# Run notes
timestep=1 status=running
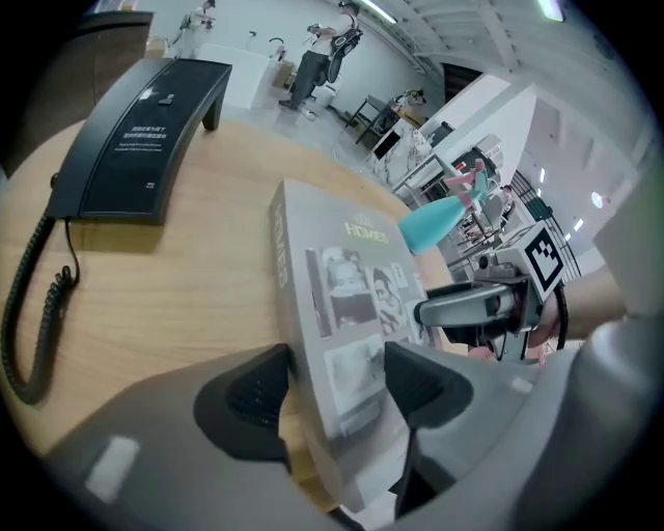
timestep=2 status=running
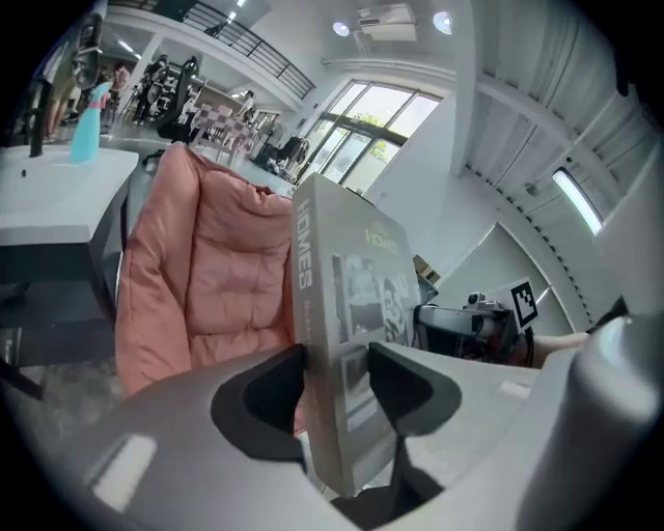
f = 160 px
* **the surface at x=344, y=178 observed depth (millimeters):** 3723
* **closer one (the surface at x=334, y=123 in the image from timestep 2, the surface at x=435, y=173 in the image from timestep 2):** surface at x=435, y=173 in the image from timestep 2
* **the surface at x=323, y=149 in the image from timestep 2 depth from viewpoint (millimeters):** 4026
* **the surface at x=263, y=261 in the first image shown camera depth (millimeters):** 123
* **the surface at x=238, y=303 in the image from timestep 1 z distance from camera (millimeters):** 99
